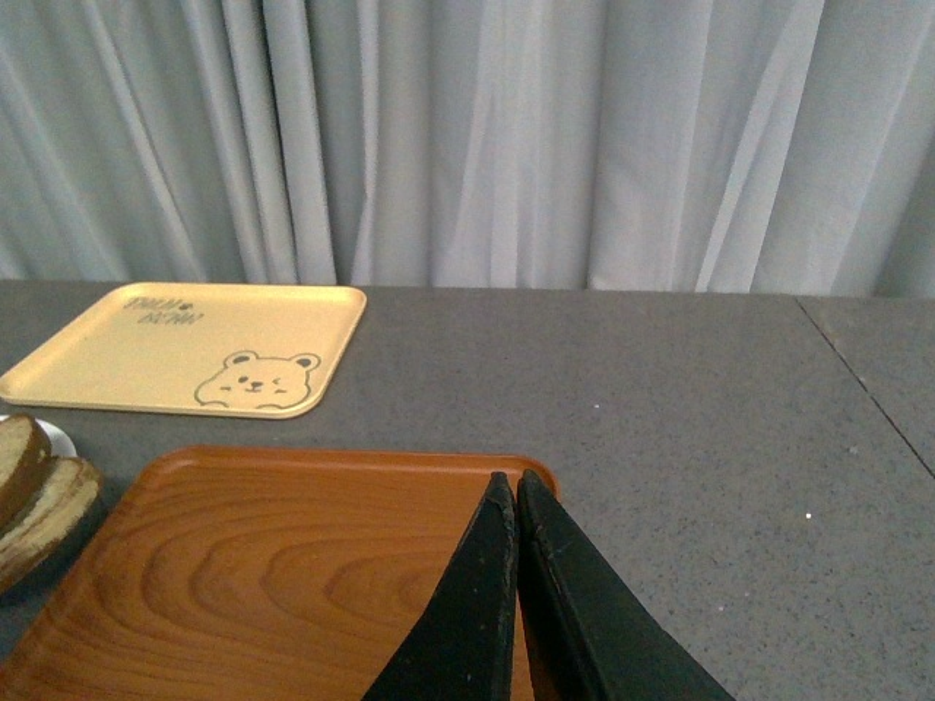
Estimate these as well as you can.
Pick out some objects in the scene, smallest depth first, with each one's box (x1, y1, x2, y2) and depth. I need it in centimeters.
1. bread slice: [0, 457, 102, 593]; 35.2 cm
2. bread slice: [0, 415, 51, 530]; 35.4 cm
3. brown wooden tray: [0, 447, 557, 701]; 36.8 cm
4. white plate: [0, 415, 77, 457]; 43.1 cm
5. white curtain: [0, 0, 935, 296]; 55.9 cm

